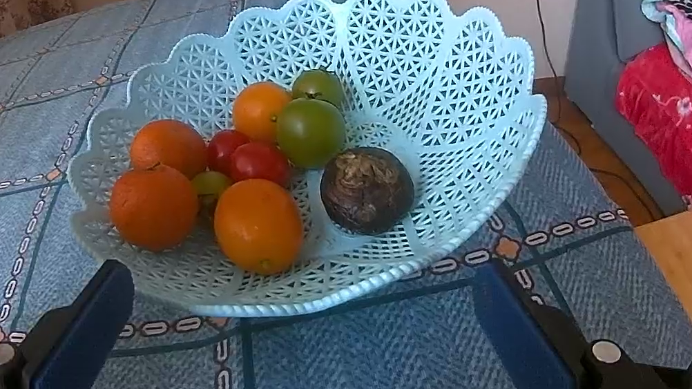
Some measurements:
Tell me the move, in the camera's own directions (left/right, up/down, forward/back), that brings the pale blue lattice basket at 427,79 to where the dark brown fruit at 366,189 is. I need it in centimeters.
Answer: left: 4 cm; down: 6 cm; back: 5 cm
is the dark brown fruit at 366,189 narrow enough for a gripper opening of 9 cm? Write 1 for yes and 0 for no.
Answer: 1
